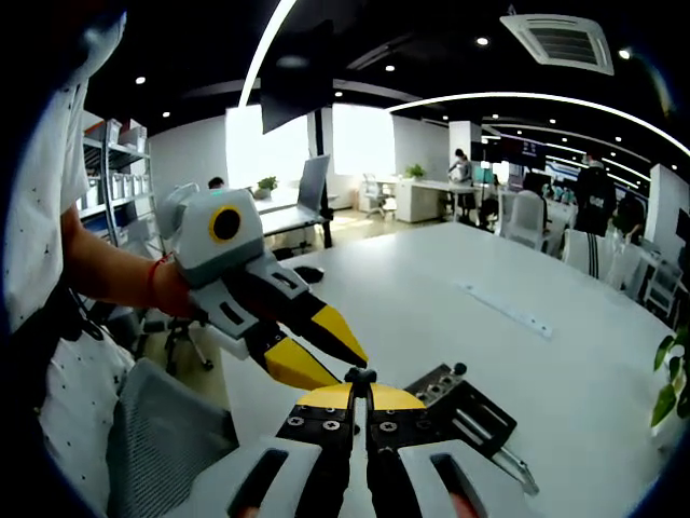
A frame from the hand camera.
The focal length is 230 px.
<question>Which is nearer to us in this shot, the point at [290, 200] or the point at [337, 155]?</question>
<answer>I'd say the point at [290, 200].</answer>
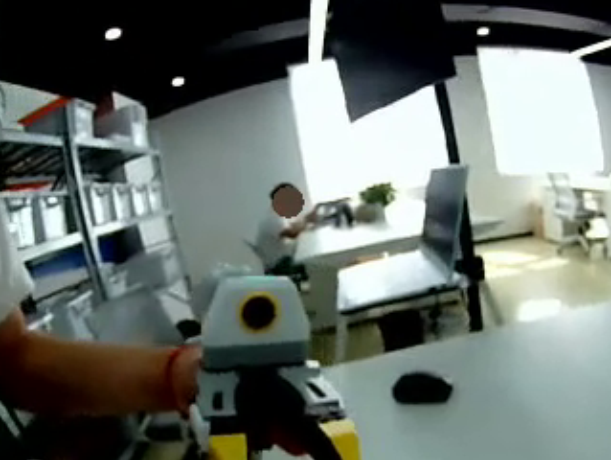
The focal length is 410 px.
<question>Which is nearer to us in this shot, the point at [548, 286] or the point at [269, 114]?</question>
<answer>I'd say the point at [548, 286].</answer>
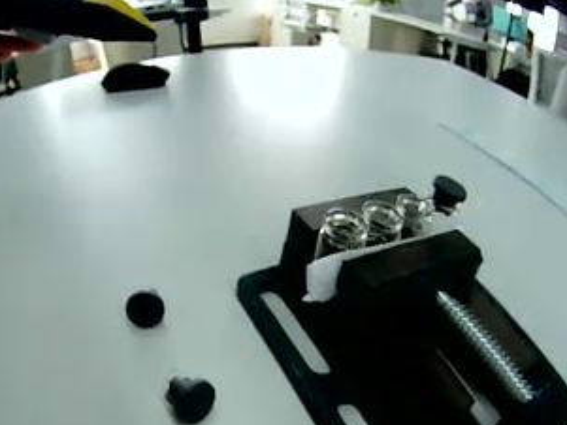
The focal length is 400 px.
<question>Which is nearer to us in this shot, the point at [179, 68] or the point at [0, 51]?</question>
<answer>I'd say the point at [0, 51].</answer>
